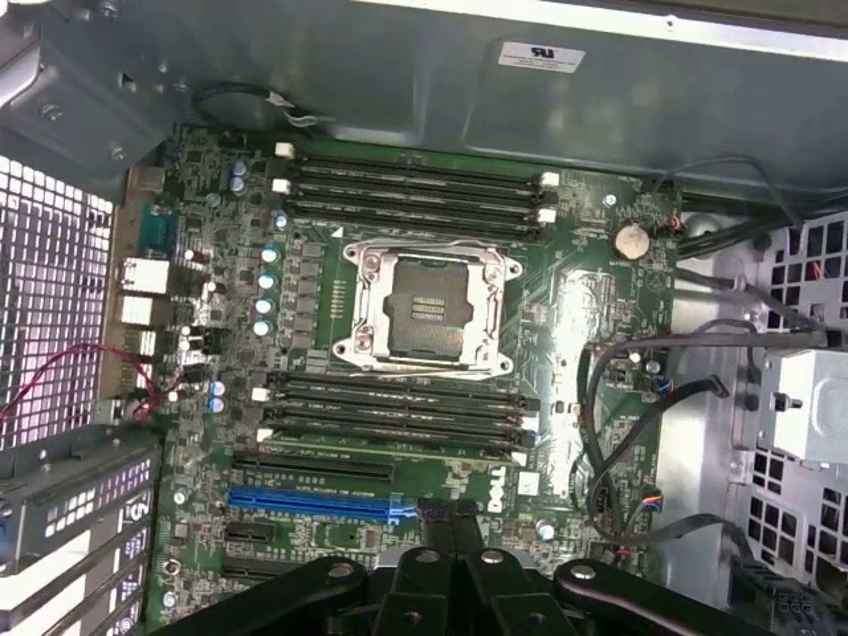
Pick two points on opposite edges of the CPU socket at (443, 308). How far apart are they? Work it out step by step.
Real size: about 8.4 cm
Edges: (355, 300), (500, 314)
Size in pixels = sqrt((500 - 355)^2 + (314 - 300)^2) = 146 px
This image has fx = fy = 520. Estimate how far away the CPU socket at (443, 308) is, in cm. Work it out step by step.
Depth = focal length * real size / size in pixels = 520 * 8.4 / 146 = 29.9 cm
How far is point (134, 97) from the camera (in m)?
0.220
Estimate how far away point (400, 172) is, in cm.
30.2
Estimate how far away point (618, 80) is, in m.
0.205
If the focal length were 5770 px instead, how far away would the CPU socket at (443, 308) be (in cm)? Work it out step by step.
Depth = focal length * real size / size in pixels = 5770 * 8.4 / 146 = 332.0 cm
